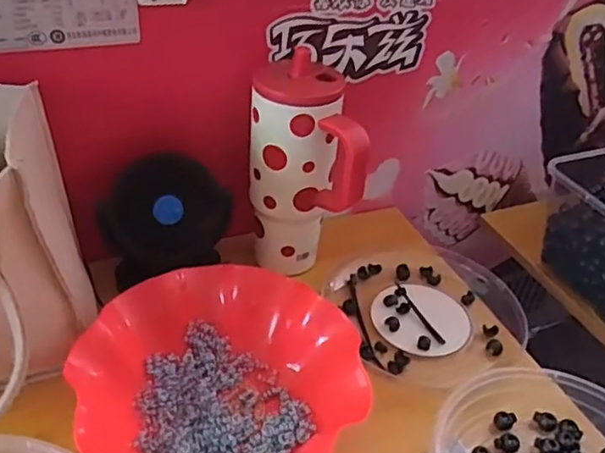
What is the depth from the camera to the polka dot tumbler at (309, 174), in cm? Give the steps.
Edges: (300, 46), (300, 274)
Actual size parallel to the image plane: about 22.6 cm
Apparent size = 274 - 46 = 228 px
Focal length: about 610 px
Depth = focal length * actual size / apparent size = 610 * 22.6 / 228 = 60.5 cm
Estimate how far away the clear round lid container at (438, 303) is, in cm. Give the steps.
Edges: (322, 291), (535, 365)
Actual size parallel to the image plane: about 23.2 cm
Apparent size = sqrt((535 - 322)^2 + (365 - 291)^2) = 225 px
Depth = focal length * actual size / apparent size = 610 * 23.2 / 225 = 62.9 cm
